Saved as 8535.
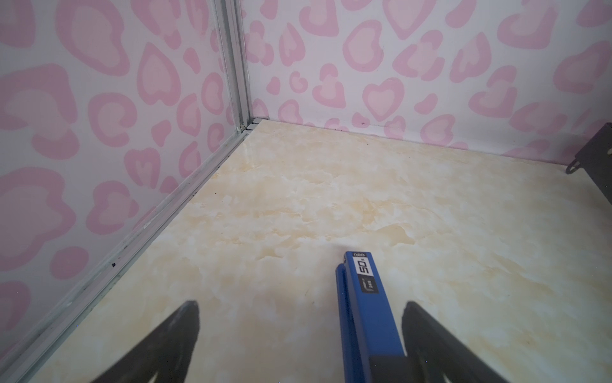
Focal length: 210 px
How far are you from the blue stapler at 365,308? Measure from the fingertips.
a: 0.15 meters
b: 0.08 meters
b
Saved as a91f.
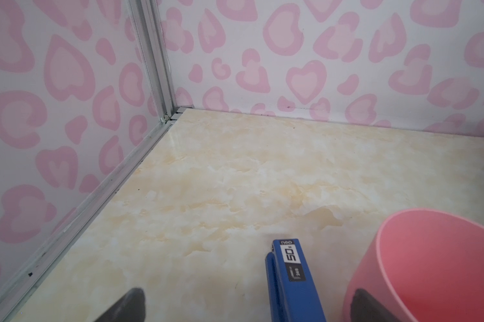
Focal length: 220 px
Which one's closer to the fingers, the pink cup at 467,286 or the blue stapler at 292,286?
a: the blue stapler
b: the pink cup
a
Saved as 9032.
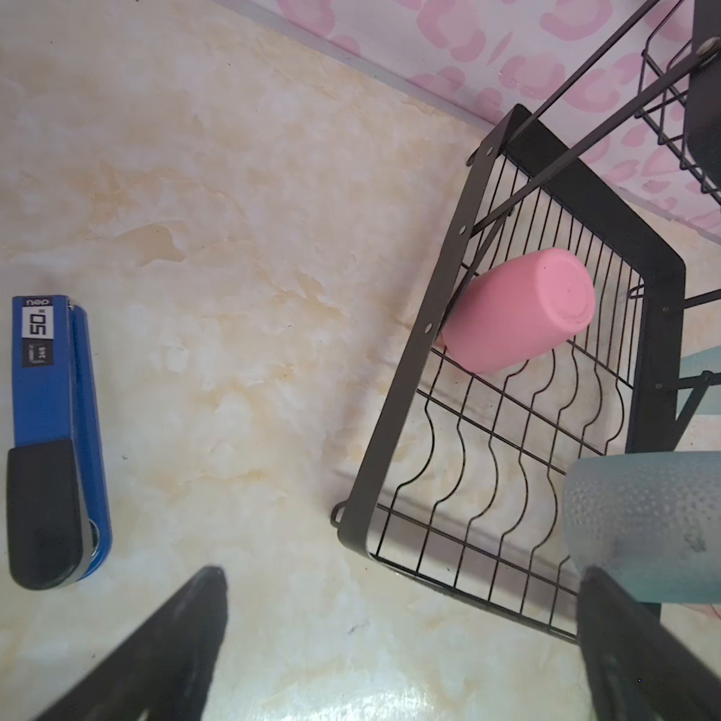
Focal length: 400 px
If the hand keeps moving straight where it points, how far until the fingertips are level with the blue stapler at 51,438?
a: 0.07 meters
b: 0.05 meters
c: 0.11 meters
c
